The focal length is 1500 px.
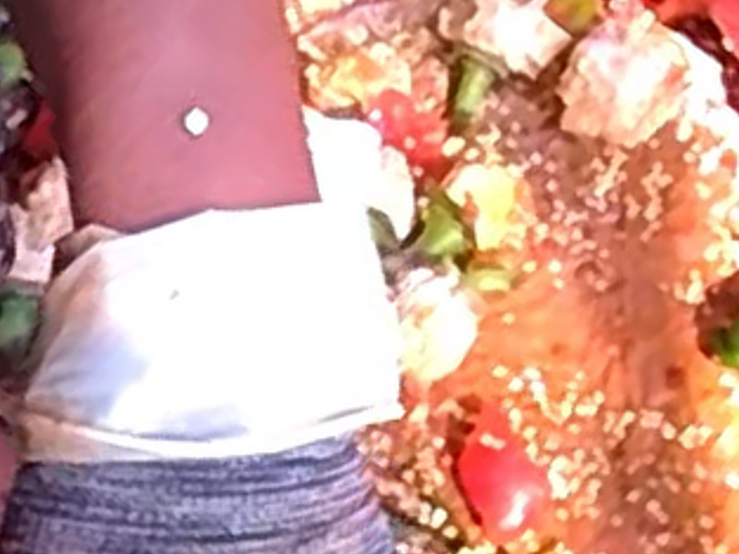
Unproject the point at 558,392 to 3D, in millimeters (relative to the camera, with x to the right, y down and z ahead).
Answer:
(66, 40, 513)

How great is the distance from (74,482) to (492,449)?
255mm

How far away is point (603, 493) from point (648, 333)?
2.69 inches

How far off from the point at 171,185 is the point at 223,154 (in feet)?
0.036

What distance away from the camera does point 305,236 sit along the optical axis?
265 mm

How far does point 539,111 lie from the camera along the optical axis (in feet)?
1.946

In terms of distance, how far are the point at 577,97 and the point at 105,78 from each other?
32.3 centimetres

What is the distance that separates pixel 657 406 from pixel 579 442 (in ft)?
0.101

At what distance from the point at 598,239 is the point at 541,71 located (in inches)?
3.14

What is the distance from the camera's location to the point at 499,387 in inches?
20.31

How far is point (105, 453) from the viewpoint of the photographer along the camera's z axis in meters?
0.243

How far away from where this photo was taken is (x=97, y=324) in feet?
0.807

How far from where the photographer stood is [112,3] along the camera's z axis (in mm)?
270

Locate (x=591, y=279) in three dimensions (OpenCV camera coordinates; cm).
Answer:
(8.2, 0.1, 54.4)

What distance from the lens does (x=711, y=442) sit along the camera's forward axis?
0.496 m

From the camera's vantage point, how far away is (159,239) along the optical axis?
0.250 metres

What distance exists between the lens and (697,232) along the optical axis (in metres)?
0.553

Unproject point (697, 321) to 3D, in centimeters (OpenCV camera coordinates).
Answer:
(11.7, 1.6, 52.7)
